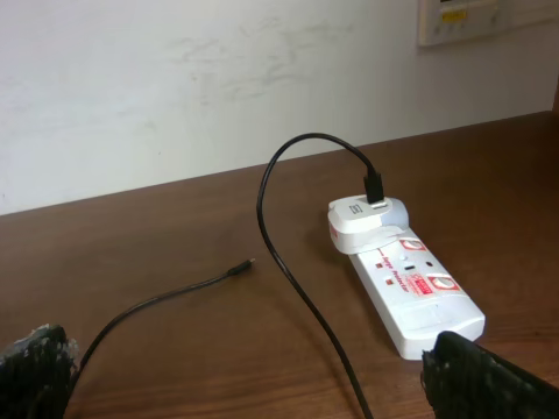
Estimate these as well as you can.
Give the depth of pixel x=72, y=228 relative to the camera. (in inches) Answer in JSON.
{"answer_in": 20.7}
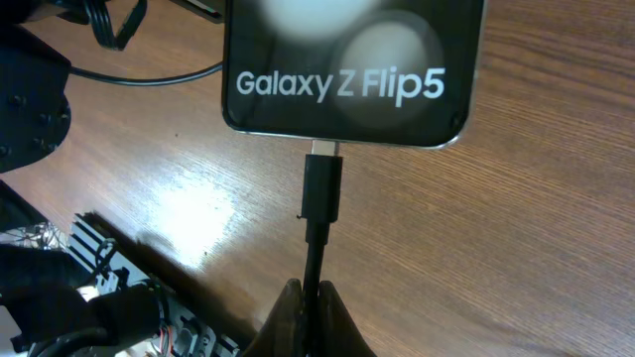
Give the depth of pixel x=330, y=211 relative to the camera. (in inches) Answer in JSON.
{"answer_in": 3.5}
